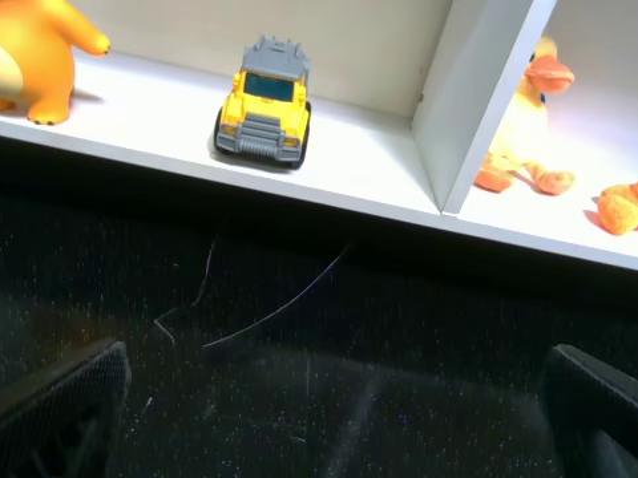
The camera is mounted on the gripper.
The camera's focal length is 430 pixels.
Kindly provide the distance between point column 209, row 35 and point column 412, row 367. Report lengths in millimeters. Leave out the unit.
362
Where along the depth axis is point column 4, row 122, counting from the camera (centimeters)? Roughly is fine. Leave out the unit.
28
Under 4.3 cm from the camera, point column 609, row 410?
no
